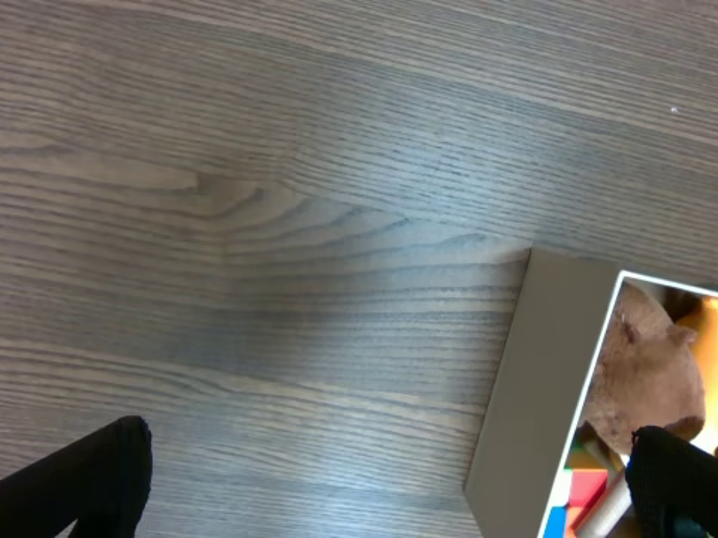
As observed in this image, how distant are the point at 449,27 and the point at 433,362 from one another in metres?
0.218

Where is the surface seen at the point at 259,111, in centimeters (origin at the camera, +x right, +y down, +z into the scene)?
(-6.0, -9.6, 30.1)

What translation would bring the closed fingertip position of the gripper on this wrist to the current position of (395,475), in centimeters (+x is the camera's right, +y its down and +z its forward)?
(2.0, 11.3, 24.8)

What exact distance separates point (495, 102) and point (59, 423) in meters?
0.348

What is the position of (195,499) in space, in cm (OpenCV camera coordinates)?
(-11.1, 15.7, 33.6)

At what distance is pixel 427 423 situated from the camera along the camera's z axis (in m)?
0.338

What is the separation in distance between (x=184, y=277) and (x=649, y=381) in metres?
0.271

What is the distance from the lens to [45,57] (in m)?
0.290

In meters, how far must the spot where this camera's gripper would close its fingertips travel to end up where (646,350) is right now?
0.197

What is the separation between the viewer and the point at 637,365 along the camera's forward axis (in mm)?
232

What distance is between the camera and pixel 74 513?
0.076 metres

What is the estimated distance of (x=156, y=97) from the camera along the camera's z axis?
29.7 centimetres

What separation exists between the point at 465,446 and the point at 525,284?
12.4 centimetres

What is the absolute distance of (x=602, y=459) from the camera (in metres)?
0.304

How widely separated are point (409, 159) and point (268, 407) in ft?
0.618

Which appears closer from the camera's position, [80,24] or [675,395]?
[675,395]

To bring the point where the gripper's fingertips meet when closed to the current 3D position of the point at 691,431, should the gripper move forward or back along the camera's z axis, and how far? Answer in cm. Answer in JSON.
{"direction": "forward", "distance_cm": 13.0}

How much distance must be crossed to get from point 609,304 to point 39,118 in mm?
330

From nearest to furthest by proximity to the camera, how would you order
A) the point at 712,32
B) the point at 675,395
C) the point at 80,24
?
the point at 675,395 < the point at 80,24 < the point at 712,32

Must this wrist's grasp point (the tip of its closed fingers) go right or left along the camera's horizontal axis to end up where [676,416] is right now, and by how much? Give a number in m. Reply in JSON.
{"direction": "right", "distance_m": 0.149}

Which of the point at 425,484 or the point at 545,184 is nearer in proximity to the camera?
the point at 545,184

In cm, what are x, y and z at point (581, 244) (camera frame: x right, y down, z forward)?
(15.4, -1.7, 32.6)

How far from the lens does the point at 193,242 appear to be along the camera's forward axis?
31.1 cm

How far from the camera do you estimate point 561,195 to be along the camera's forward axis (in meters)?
0.320

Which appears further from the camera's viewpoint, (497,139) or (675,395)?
(497,139)

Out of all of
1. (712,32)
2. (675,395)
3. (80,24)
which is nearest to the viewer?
(675,395)

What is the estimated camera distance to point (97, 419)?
323mm
